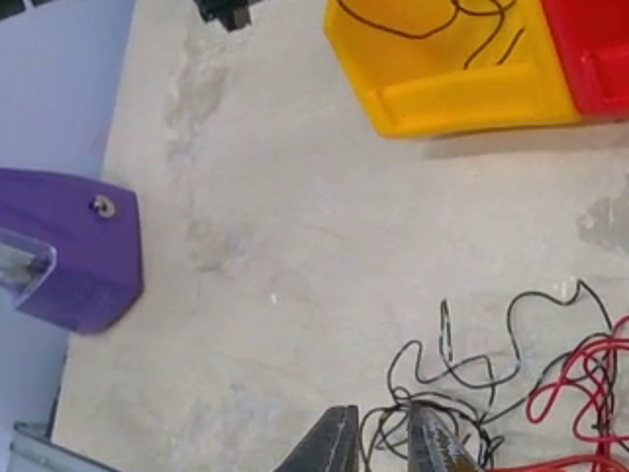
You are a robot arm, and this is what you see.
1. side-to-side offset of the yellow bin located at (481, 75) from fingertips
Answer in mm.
43 mm to the right.
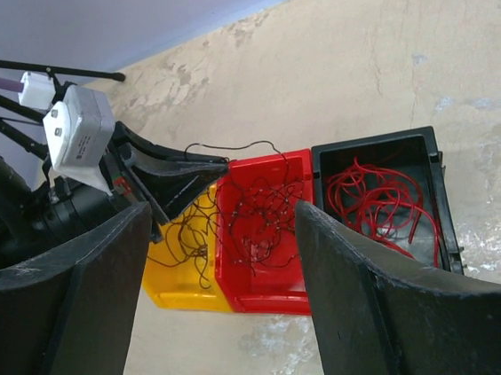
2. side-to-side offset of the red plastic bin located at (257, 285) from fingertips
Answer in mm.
44 mm to the right.
